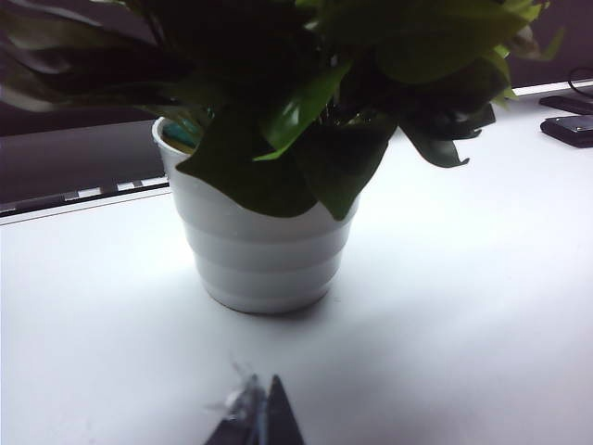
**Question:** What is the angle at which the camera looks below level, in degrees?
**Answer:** 30

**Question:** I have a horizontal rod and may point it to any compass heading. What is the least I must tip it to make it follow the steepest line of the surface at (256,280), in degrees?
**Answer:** 81

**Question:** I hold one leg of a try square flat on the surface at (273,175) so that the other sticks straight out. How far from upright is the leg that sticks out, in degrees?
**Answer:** 68

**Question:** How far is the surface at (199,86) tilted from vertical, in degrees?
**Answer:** 17

